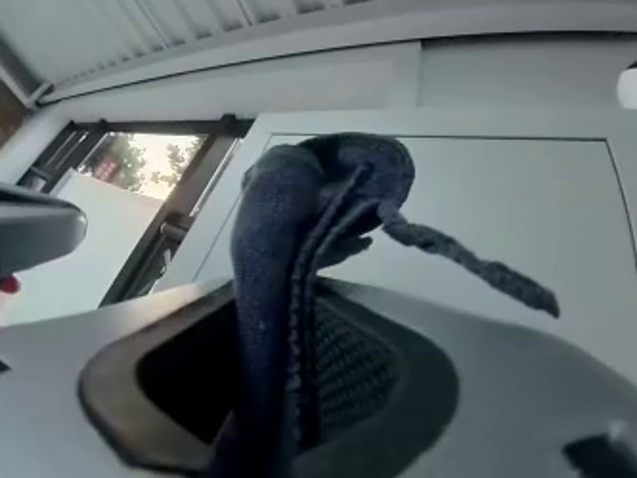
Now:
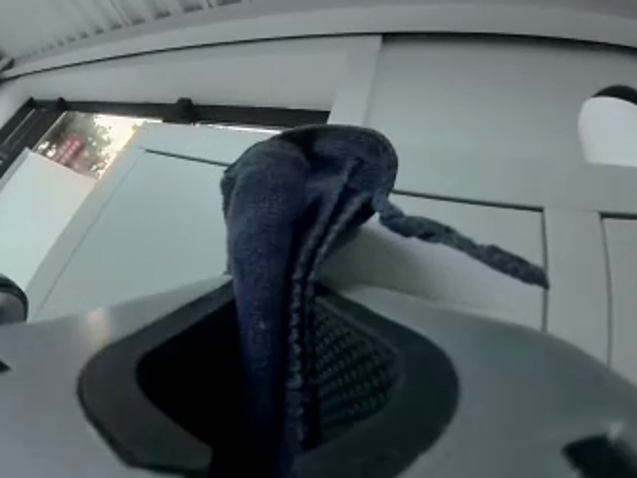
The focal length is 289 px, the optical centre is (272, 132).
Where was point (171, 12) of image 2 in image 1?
[212, 32]
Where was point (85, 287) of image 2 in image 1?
hidden
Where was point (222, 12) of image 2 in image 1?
[263, 29]
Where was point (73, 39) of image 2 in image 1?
[113, 62]
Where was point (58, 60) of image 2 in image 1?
[99, 83]
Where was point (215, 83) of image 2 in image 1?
[258, 97]
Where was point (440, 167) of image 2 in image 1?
[528, 120]
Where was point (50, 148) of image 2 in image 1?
[88, 169]
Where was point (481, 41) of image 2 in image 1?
[515, 40]
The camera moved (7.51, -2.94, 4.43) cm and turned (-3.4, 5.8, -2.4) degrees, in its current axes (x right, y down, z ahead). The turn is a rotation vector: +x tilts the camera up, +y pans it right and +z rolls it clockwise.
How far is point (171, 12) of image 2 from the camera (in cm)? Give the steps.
Same point in image 1: (212, 32)
Lens distortion: too large to triangulate
Estimated depth ≈ 154.4 cm
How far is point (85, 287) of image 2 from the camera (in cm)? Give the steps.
Same point in image 1: hidden, so can't triangulate
Estimated depth ≈ 15.1 cm
